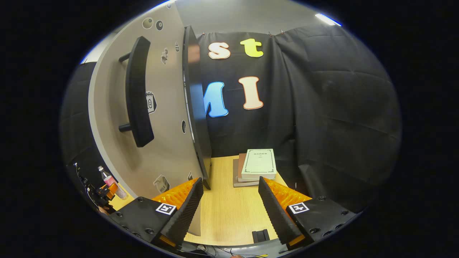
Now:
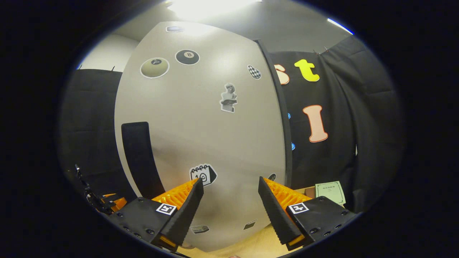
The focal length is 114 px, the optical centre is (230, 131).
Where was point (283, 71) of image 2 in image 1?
[226, 47]
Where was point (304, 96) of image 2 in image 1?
[242, 69]
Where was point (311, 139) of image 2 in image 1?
[245, 106]
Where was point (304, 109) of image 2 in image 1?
[239, 80]
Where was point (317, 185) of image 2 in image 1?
[248, 151]
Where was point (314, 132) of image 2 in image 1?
[249, 100]
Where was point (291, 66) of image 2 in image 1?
[236, 44]
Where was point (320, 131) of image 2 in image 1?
[254, 100]
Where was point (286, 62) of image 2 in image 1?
[232, 40]
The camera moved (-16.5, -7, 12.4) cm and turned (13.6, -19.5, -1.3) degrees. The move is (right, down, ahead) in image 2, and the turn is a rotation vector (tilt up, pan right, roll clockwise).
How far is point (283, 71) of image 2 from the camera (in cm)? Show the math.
In image 1: (226, 47)
Lens distortion: too large to triangulate
Estimated depth ≈ 70.1 cm
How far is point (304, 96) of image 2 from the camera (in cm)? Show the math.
In image 1: (242, 69)
Lens distortion: too large to triangulate
Estimated depth ≈ 65.1 cm
